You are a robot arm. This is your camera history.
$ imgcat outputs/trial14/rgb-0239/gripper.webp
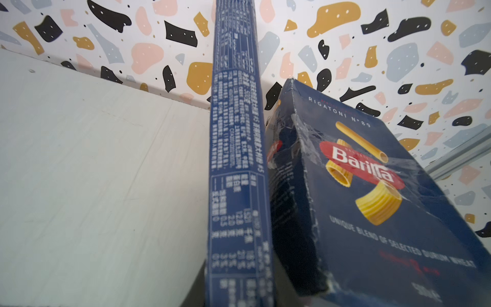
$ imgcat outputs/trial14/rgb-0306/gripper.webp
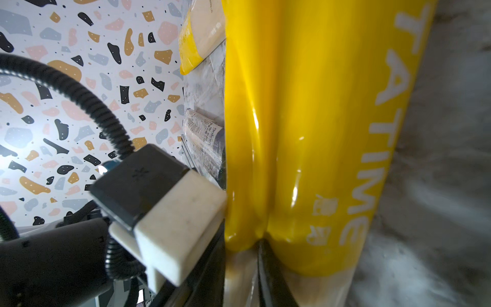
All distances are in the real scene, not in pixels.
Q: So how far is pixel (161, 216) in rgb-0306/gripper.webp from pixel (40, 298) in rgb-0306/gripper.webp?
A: 119 mm
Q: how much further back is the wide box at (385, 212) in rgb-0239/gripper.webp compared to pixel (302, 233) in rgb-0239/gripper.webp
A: 27 mm
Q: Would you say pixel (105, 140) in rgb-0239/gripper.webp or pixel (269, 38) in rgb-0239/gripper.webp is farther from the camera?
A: pixel (269, 38) in rgb-0239/gripper.webp
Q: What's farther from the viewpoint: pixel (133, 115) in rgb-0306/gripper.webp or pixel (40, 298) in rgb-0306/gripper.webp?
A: pixel (133, 115) in rgb-0306/gripper.webp
